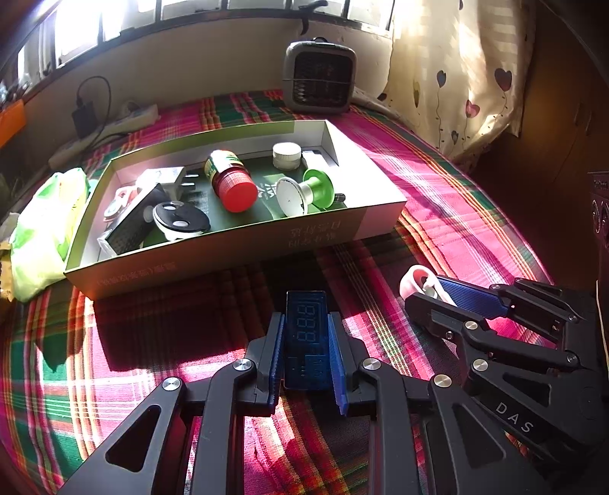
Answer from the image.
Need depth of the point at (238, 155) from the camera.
Approximately 227 mm.
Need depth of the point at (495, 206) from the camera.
Approximately 247 mm.
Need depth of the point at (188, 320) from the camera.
Approximately 123 mm.
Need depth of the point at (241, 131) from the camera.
Approximately 209 mm.
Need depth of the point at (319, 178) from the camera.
Approximately 168 mm.
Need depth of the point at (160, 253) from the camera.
Approximately 111 mm.
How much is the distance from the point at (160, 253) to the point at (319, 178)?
Approximately 121 mm.
